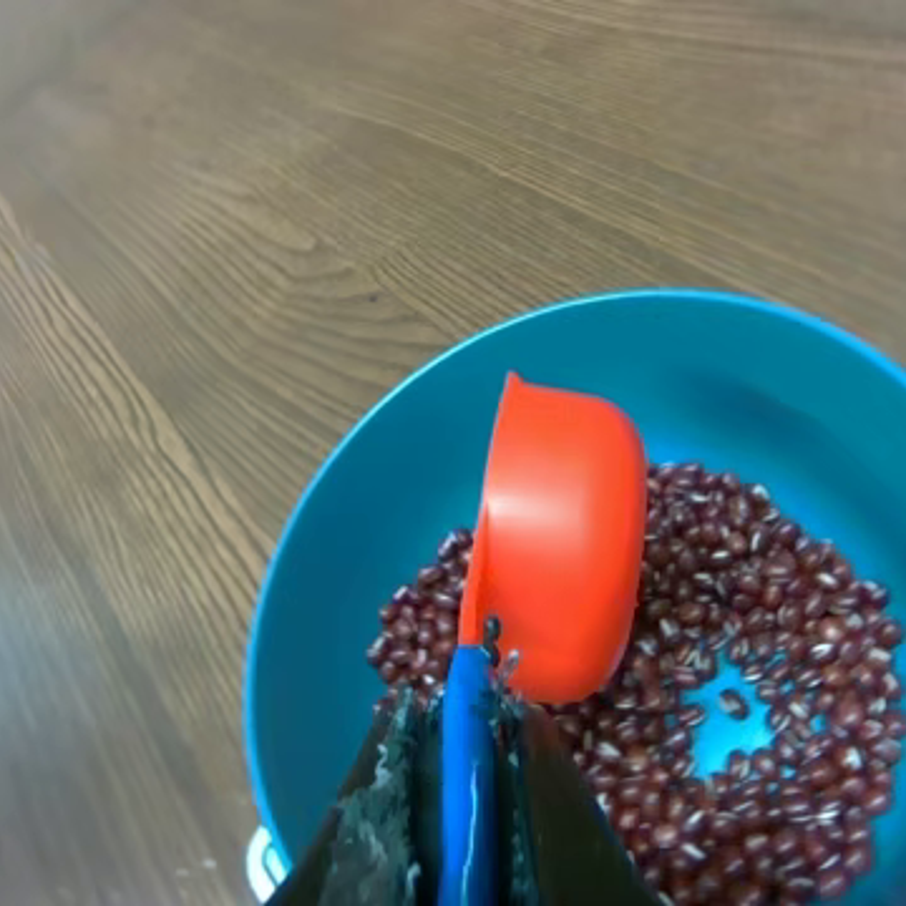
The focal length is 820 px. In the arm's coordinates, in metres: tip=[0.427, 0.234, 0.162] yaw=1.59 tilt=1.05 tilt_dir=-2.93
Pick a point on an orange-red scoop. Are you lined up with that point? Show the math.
Orange-red scoop: pixel (552, 580)
Going straight down, the gripper lands at: (490, 749)
Offset right in the image ≈ 0.001 m
Offset up in the image ≈ 0.035 m
Image right, in the arm's axes = (cos(yaw), sin(yaw)) = (cos(1.59), sin(1.59)) = (-0.019, 1.000)
Image up, in the arm's axes = (-sin(yaw), cos(yaw)) = (-1.000, -0.019)
Move = offset right × image right + offset up × image up = 0.001 × (-0.019, 1.000) + 0.035 × (-1.000, -0.019) = (-0.035, 0.000) m
Target = tip + move = (0.427, 0.234) + (-0.035, 0.000) = (0.392, 0.234) m
Distance to move = √((-0.035)² + 0.000²) = 0.035 m
Lined up (within 0.02 m)? 0.035 ≥ 0.02, so no
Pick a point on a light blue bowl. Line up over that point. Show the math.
Light blue bowl: pixel (758, 393)
Going straight down, the gripper lands at: (490, 749)
Offset right in the image ≈ 0.044 m
Offset up in the image ≈ 0.111 m
Image right, in the arm's axes = (cos(yaw), sin(yaw)) = (cos(1.59), sin(1.59)) = (-0.019, 1.000)
Image up, in the arm's axes = (-sin(yaw), cos(yaw)) = (-1.000, -0.019)
Move = offset right × image right + offset up × image up = 0.044 × (-0.019, 1.000) + 0.111 × (-1.000, -0.019) = (-0.112, 0.042) m
Target = tip + move = (0.427, 0.234) + (-0.112, 0.042) = (0.315, 0.276) m
Distance to move = √((-0.112)² + 0.042²) = 0.120 m
Lined up already (within 0.02 m)? 0.120 ≥ 0.02, so no
